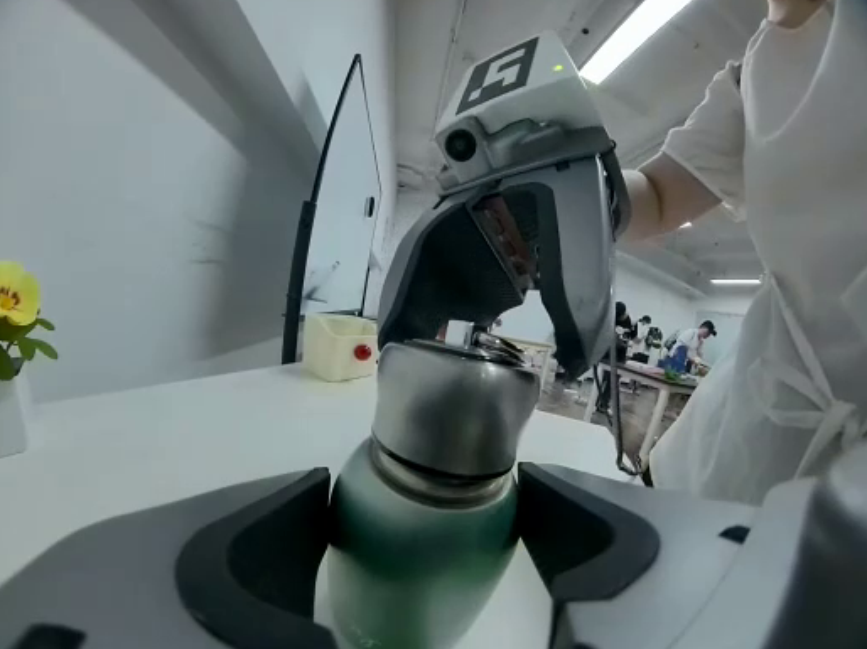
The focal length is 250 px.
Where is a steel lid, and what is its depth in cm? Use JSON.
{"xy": [454, 410], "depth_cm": 7.7}
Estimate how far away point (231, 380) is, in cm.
34.0
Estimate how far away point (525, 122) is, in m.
0.101
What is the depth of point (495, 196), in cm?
13.2
